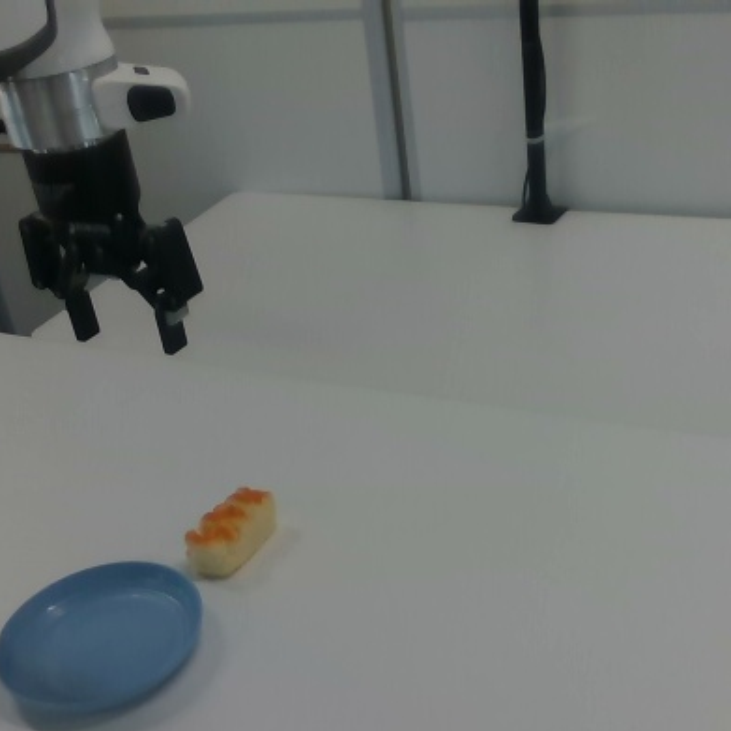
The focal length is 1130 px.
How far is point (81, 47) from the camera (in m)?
0.758
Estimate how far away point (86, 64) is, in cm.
76.8
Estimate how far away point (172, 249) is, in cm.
82.5
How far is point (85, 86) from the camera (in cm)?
76.6
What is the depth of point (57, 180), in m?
0.797
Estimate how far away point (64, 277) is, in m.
0.876
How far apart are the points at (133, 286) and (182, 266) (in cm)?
4.2
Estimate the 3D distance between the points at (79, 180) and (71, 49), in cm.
8.8
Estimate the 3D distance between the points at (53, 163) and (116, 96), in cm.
6.5
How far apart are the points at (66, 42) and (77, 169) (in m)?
0.085
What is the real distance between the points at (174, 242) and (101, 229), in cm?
5.8
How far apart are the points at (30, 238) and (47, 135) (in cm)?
12.5
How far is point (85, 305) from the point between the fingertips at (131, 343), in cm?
5.1
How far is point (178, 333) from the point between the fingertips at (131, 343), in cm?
5.9
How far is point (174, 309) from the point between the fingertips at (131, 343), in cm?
6.7
